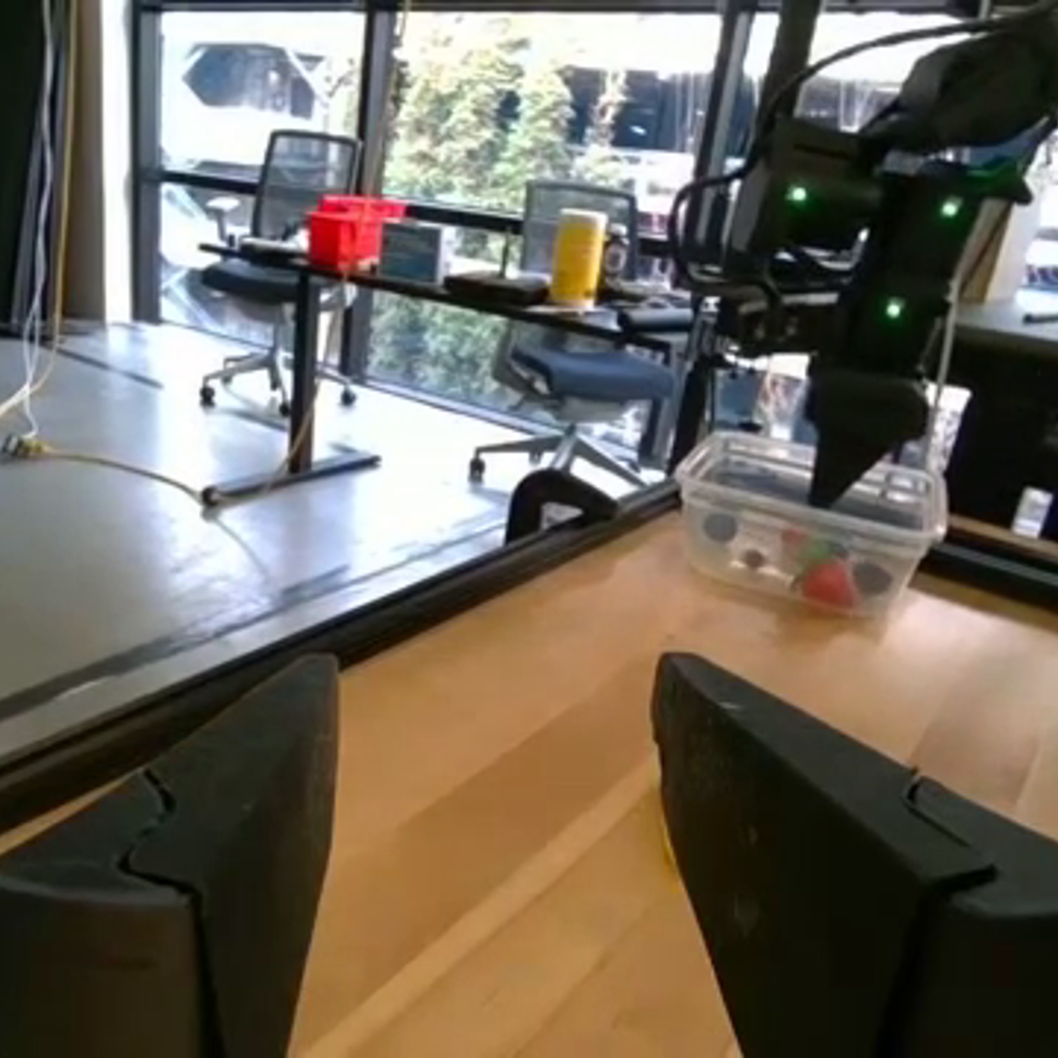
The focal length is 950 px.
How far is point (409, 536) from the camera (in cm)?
293.5
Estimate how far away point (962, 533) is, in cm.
75.9
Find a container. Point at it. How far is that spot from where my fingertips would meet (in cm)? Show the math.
Where the fingertips would meet: at (502, 706), depth: about 11.0 cm
Container: at (833, 556), depth: about 59.8 cm
Ahead = object depth - fingertip depth = 59.8 - 11.0 = 48.8 cm
Right of the fingertips: about 25.4 cm
Down from the fingertips: about -0.8 cm
Total distance = sqrt(ahead^2 + right^2 + down^2) = sqrt(48.8^2 + 25.4^2 + (-0.8)^2) = 55.0 cm
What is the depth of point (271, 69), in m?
4.235
